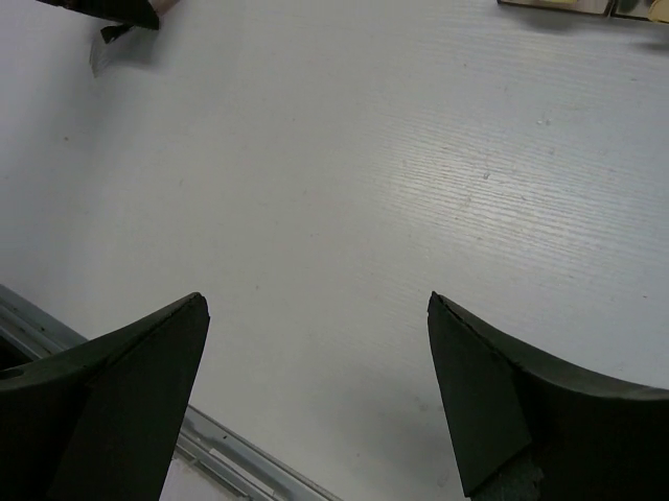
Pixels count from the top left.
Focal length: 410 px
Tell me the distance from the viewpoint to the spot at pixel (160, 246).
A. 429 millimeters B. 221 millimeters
A
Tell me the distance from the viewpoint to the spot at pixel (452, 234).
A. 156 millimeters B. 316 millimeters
B
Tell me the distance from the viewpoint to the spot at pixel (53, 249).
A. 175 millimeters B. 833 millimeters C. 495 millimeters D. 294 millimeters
C
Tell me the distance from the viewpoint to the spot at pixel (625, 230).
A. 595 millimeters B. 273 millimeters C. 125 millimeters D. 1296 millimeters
B
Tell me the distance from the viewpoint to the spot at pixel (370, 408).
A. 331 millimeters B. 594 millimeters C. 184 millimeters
A
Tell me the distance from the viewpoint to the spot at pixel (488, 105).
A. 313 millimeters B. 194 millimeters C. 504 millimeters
A
